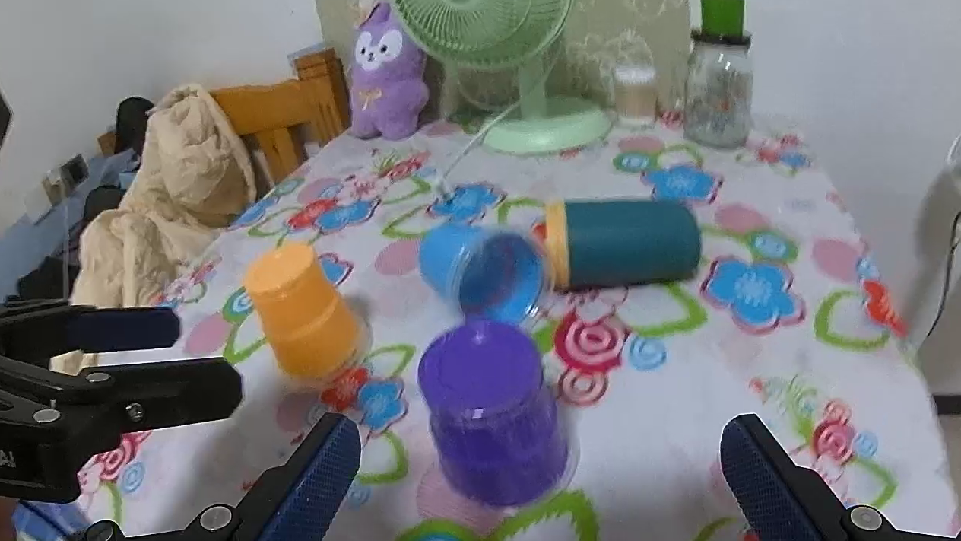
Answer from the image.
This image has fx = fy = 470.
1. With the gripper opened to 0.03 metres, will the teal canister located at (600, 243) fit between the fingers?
No
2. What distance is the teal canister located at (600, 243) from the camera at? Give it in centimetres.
The camera is 31.3 centimetres from the teal canister located at (600, 243).
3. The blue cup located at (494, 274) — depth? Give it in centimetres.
It's 32.3 centimetres away.
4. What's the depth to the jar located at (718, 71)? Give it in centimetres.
Looks like 46.3 centimetres.
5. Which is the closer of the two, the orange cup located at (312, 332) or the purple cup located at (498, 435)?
Going with the purple cup.
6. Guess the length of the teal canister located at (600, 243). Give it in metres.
About 0.108 metres.
